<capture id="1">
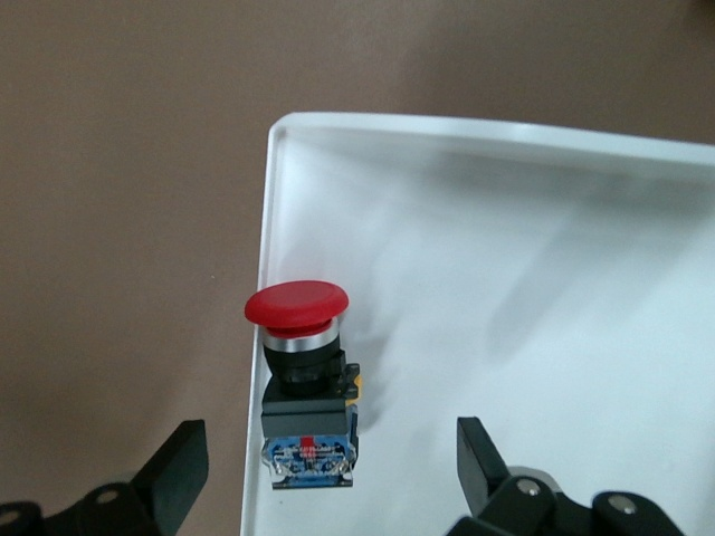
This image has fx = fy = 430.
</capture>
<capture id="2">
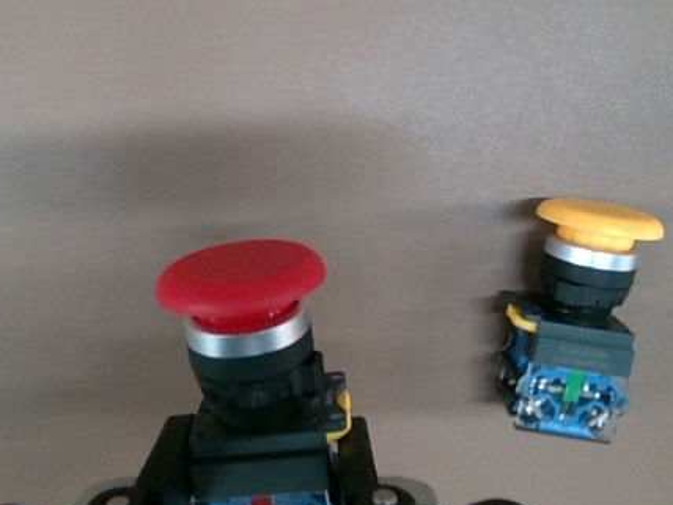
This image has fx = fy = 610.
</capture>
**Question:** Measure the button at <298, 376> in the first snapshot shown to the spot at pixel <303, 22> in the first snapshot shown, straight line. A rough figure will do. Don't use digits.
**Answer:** twenty-four centimetres

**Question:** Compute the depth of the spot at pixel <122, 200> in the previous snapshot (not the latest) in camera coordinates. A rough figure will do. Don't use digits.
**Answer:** thirty-two centimetres

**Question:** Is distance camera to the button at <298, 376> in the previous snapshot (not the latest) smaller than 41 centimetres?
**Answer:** yes

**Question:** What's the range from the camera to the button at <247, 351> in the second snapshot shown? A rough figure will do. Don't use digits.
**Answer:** thirteen centimetres

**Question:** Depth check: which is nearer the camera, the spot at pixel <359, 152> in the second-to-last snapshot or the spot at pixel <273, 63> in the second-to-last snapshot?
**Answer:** the spot at pixel <359, 152> in the second-to-last snapshot

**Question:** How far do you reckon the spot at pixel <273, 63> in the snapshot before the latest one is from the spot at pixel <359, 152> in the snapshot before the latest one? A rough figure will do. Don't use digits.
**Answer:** eleven centimetres

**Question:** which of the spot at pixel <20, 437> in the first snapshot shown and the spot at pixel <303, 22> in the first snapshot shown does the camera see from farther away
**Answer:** the spot at pixel <20, 437> in the first snapshot shown

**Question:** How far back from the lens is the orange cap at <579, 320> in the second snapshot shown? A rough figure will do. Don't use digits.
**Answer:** twenty centimetres

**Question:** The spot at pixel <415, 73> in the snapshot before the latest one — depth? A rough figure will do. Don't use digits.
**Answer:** thirty centimetres

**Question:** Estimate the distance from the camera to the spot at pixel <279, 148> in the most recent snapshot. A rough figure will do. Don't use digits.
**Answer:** twenty-two centimetres

